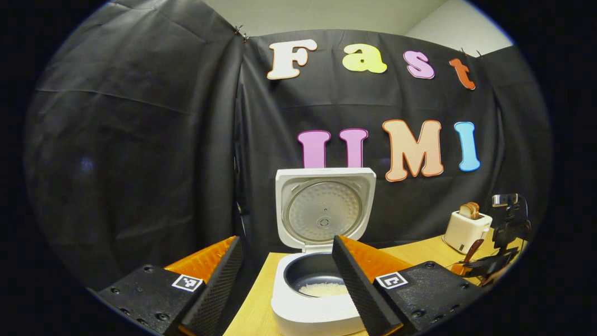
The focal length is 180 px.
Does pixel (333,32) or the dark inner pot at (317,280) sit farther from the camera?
pixel (333,32)
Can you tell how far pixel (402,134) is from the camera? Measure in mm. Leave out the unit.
677
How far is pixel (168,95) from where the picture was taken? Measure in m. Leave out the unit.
0.377
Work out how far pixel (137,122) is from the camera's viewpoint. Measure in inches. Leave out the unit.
11.3
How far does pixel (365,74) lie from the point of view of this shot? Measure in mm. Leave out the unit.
707
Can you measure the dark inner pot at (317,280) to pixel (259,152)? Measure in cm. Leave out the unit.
61.9
